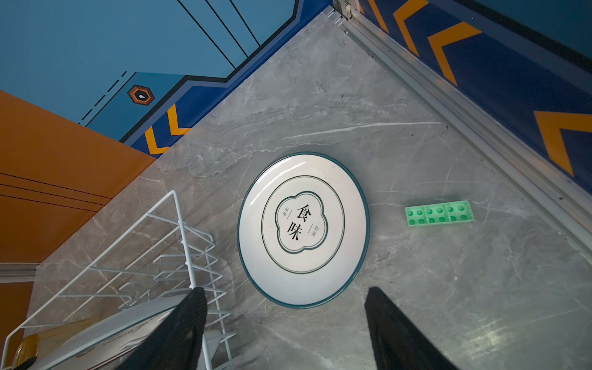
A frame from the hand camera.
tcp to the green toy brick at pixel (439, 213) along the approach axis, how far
Roughly 12.4 cm.
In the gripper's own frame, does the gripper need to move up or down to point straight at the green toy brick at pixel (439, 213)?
Move the gripper down.
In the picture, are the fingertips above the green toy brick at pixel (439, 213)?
No.
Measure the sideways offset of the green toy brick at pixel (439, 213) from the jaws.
Should be 16.8 cm to the right.
